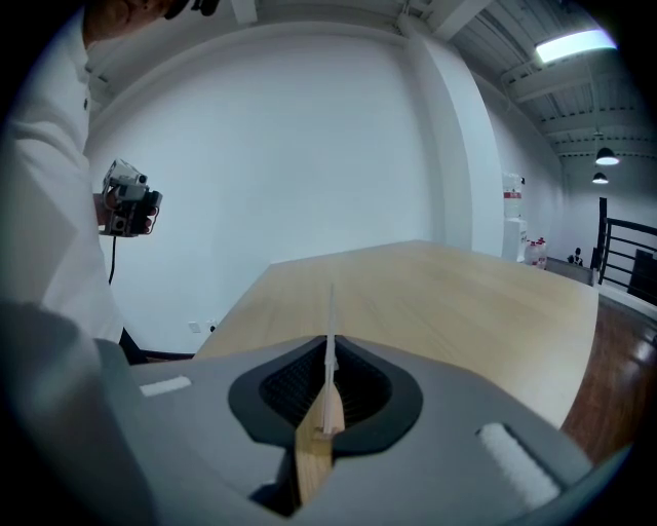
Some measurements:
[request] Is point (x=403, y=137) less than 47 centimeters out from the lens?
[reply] no
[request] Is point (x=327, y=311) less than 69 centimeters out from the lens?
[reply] yes
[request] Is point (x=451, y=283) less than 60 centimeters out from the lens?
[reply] yes
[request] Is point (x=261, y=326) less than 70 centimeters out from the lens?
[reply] yes
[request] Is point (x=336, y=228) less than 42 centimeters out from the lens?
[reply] no
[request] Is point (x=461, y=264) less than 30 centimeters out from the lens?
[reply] no
